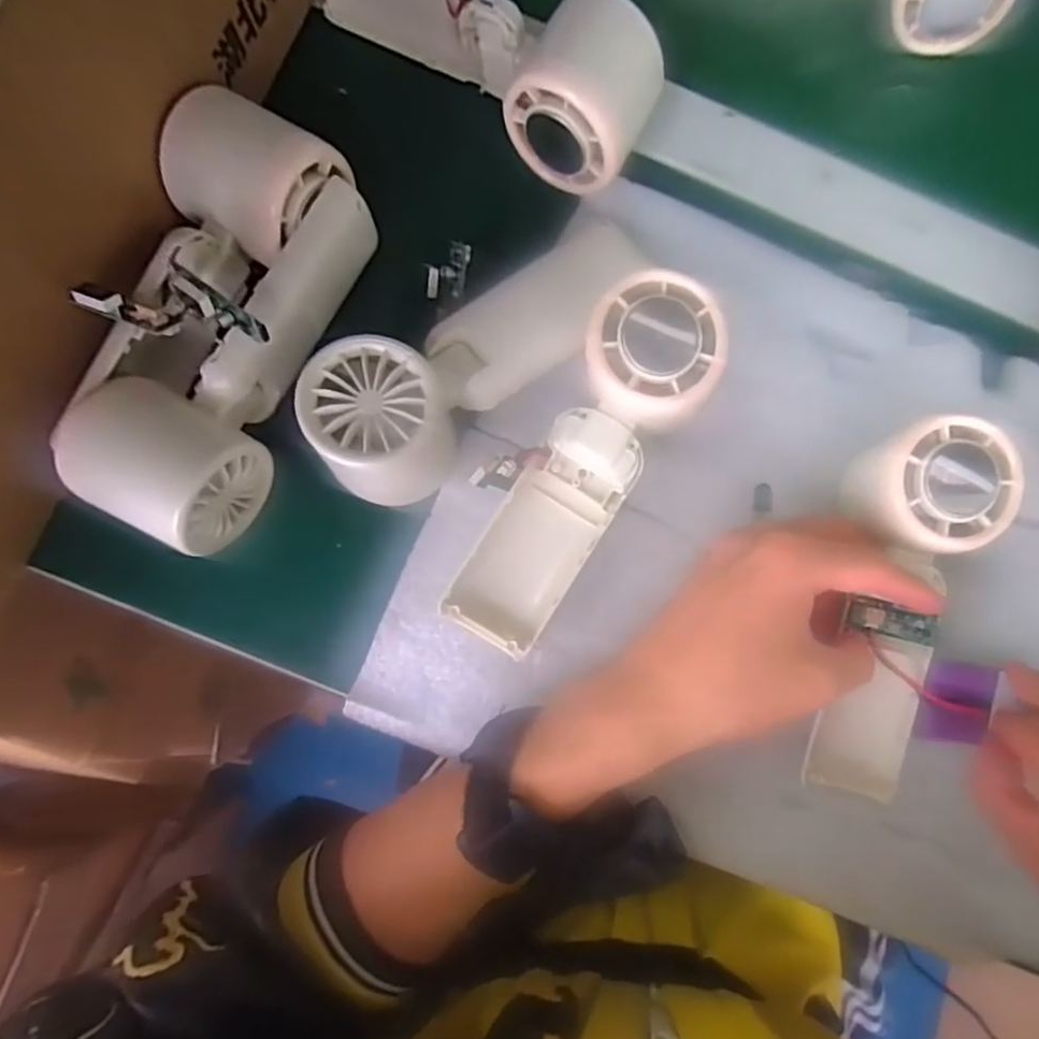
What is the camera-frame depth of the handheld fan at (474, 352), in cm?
28.9
